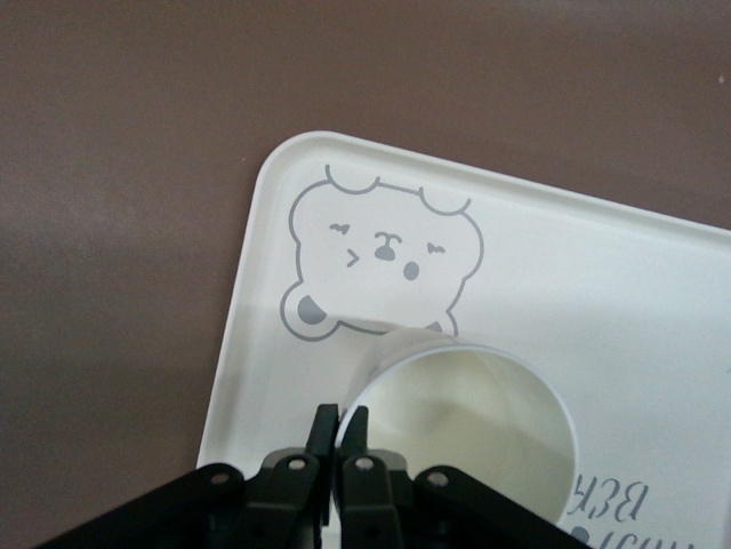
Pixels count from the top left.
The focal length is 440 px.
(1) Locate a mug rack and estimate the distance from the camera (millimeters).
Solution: I can't spot any mug rack.
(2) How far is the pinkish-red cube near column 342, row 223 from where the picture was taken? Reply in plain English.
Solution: The camera can't see the pinkish-red cube from here.
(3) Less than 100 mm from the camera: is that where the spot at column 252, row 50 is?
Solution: no
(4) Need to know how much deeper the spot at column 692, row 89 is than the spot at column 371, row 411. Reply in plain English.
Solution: My estimate is 40 mm.
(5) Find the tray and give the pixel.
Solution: column 571, row 263
